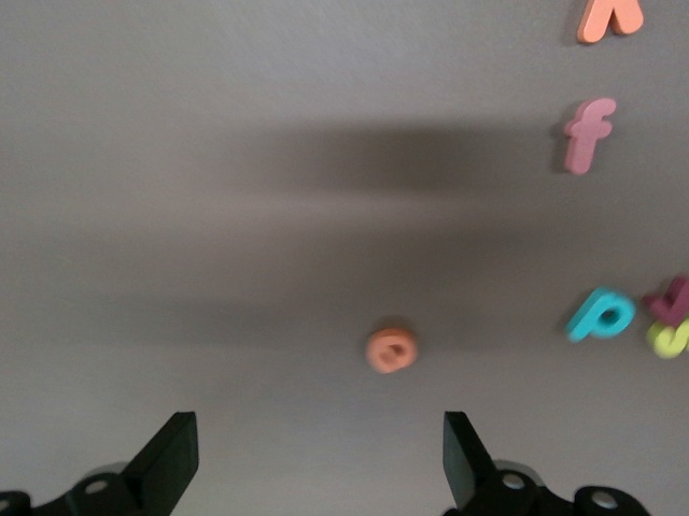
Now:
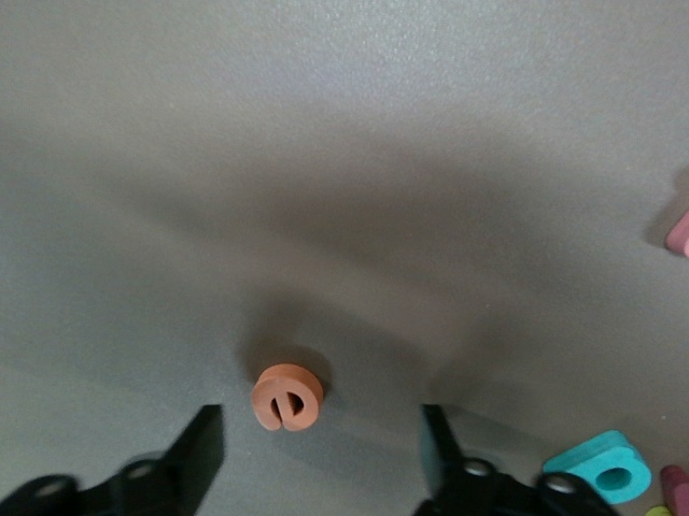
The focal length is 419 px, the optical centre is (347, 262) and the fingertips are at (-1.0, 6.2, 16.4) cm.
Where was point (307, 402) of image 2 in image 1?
[402, 347]
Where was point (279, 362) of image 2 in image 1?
[375, 331]
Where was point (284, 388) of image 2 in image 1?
[384, 344]
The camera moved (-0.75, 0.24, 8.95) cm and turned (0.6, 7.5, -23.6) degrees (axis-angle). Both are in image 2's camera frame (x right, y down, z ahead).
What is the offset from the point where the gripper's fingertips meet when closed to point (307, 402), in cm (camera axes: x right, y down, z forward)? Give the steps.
Match in image 1: (402, 347)
Lens distortion: small
Corrected for the turn = (402, 347) rotated by (-0.6, -7.5, 23.6) degrees = (309, 355)
Parallax in y = 355 - 402 = -47 px
Pixels from centre = 355 - 262 = 93 px
Depth = (focal length * move down - pixels from centre * move ahead) / parallax = (419 * 0.24 - 93 * 8.95) / (-47) = (100.56 - 832.35) / (-47) = -731.79 / (-47) = 15.6 cm
Right of the camera = (x - centre x) * depth / focal length = (307 - 347) * 15.6 / 419 = -1.5 cm
Down from the camera = (y - centre y) * depth / focal length = (402 - 262) * 15.6 / 419 = 5.2 cm
Offset = (right, down, depth) - fingertips = (-1.5, 5.2, 15.6) - (-1.0, 6.2, 16.4) = (-0.5, -1.0, -0.8) cm
Is that point where the fingertips would close? maybe
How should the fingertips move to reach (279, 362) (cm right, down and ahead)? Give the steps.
Match in image 1: (375, 331)
Lens distortion: small
Corrected for the turn = (375, 331) rotated by (-0.6, -7.5, 23.6) degrees = (291, 330)
Parallax in y = 330 - 362 = -32 px
Pixels from centre = 330 - 262 = 68 px
Depth = (focal length * move down - pixels from centre * move ahead) / parallax = (419 * 0.24 - 68 * 8.95) / (-32) = (100.56 - 608.6) / (-32) = -508.04 / (-32) = 15.9 cm
Right of the camera = (x - centre x) * depth / focal length = (279 - 347) * 15.9 / 419 = -2.6 cm
Down from the camera = (y - centre y) * depth / focal length = (362 - 262) * 15.9 / 419 = 3.8 cm
Offset = (right, down, depth) - fingertips = (-2.6, 3.8, 15.9) - (-1.0, 6.2, 16.4) = (-1.6, -2.4, -0.5) cm
Is that point where the fingertips would close? no
